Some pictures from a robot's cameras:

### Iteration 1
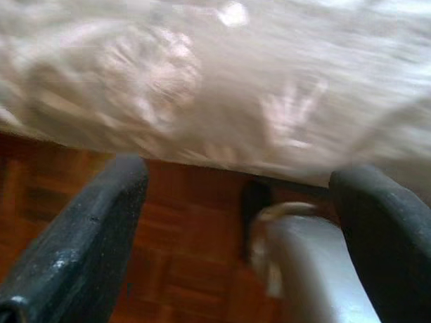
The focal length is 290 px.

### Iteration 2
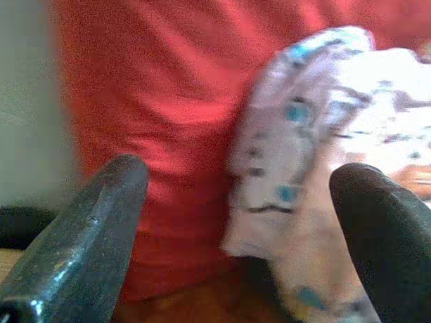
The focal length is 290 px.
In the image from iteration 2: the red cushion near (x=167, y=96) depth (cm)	35.6
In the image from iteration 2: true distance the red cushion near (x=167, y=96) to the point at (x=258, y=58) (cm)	15.2

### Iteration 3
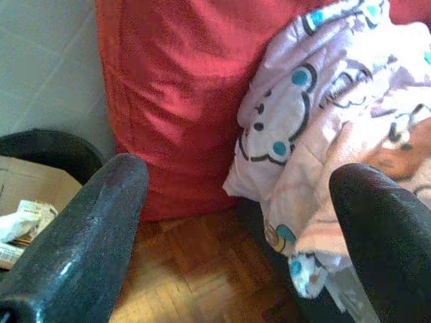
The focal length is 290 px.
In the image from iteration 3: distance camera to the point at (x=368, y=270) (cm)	7.8
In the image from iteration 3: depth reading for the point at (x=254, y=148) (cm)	54.8
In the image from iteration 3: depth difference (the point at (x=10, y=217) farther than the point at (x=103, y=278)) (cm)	52.0
